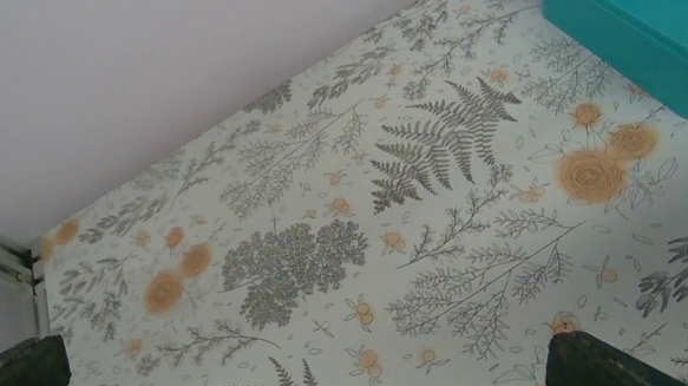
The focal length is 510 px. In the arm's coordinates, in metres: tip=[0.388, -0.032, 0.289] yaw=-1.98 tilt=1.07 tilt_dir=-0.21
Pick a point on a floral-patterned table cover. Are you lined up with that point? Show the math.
Floral-patterned table cover: at (453, 203)
Where the gripper would land if it went straight down: below the image
Gap right in the image ≈ 0.025 m
Gap up in the image ≈ 0.188 m
Image right, in the arm's axes = (cos(yaw), sin(yaw)) = (cos(-1.98), sin(-1.98)) = (-0.398, -0.917)
Image up, in the arm's axes = (-sin(yaw), cos(yaw)) = (0.917, -0.398)
Move = gap right × image right + gap up × image up = 0.025 × (-0.398, -0.917) + 0.188 × (0.917, -0.398) = (0.162, -0.098) m
Goal = tip + move = (0.388, -0.032) + (0.162, -0.098) = (0.550, -0.130) m
Length of the move = √(0.162² + (-0.098)²) = 0.189 m
Lined up (within 0.02 m)? 0.189 ≥ 0.02, so no
